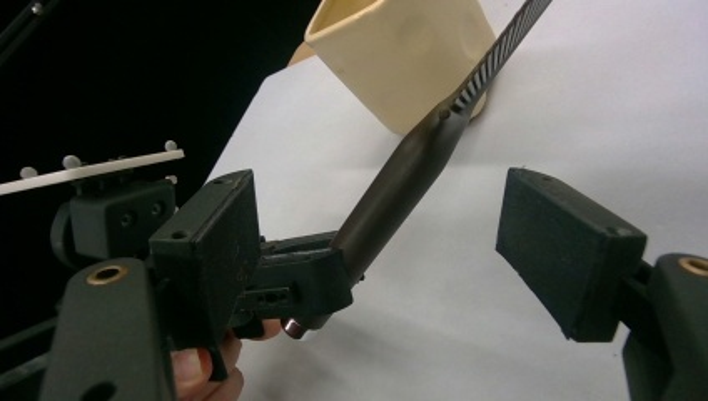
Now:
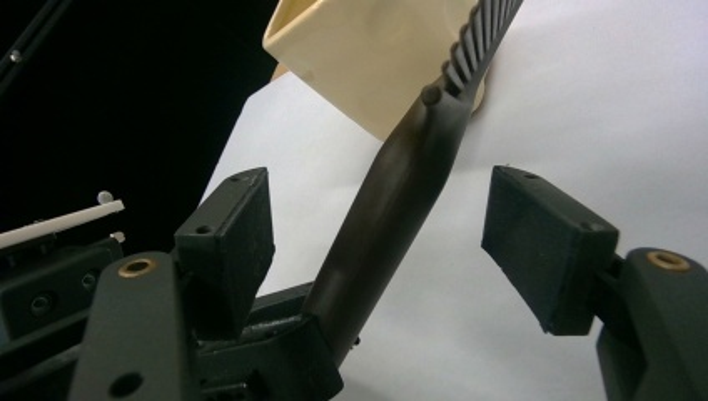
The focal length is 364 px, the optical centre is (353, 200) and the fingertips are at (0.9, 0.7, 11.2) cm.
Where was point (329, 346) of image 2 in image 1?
[347, 272]
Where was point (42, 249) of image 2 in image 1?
[120, 181]
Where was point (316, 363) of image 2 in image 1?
[337, 282]
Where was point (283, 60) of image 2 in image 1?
[321, 56]
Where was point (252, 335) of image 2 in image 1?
[294, 257]
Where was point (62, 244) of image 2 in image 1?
[135, 179]
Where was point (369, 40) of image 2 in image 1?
[398, 49]
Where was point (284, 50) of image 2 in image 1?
[323, 47]
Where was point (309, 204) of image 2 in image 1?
[322, 180]
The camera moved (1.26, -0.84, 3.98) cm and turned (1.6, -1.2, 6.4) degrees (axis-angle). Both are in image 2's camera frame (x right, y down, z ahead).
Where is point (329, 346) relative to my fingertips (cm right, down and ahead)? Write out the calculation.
Same point in image 1: (347, 272)
Lens distortion: small
With the camera's turn undone = (347, 272) rotated by (-1.6, 1.2, -6.4) degrees = (363, 282)
Disparity in y = 282 - 346 = -64 px
Pixels from centre = 282 - 200 = 82 px
Depth = (focal length * move down - pixels from centre * move ahead) / disparity = (364 * (-0.84) - 82 * 3.98) / (-64) = (-305.76 - 326.36) / (-64) = -632.12 / (-64) = 9.9 cm
Right of the camera = (x - centre x) * depth / focal length = (329 - 353) * 9.9 / 364 = -0.7 cm
Down from the camera = (y - centre y) * depth / focal length = (346 - 200) * 9.9 / 364 = 4.0 cm
From the fingertips = (right, down, depth) - fingertips = (-0.7, 4.0, 9.9) - (0.9, 0.7, 11.2) = (-1.6, 3.3, -1.3) cm
Is that point where the fingertips would close? no
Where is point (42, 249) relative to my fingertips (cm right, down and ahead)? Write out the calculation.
Same point in image 1: (120, 181)
Lens distortion: small
With the camera's turn undone = (120, 181) rotated by (-1.6, 1.2, -6.4) degrees = (131, 217)
Disparity in x = 131 - 42 = 89 px
Pixels from centre = 131 - 353 = -222 px
Depth = (focal length * move right - pixels from centre * move ahead) / disparity = (364 * 1.26 - (-222) * 3.98) / 89 = (458.64 - (-883.56)) / 89 = 1342.2 / 89 = 15.1 cm
Right of the camera = (x - centre x) * depth / focal length = (42 - 353) * 15.1 / 364 = -12.9 cm
Down from the camera = (y - centre y) * depth / focal length = (249 - 200) * 15.1 / 364 = 2.0 cm
From the fingertips = (right, down, depth) - fingertips = (-12.9, 2.0, 15.1) - (0.9, 0.7, 11.2) = (-13.8, 1.3, 3.9) cm
Is that point where the fingertips would close? no
